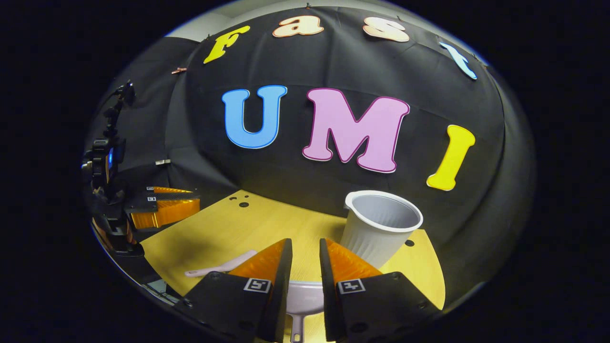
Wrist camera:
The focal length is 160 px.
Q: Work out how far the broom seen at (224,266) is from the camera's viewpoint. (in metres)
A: Looks like 0.306 m.
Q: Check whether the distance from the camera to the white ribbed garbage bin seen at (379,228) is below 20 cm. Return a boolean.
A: False
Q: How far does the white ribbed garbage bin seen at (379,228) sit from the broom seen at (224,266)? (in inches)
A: 16.5 in or so.
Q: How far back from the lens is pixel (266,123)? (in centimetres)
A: Approximately 58.2 cm.
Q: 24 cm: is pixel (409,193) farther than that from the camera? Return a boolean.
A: True
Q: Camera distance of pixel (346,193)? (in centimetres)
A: Maybe 61.9 cm.
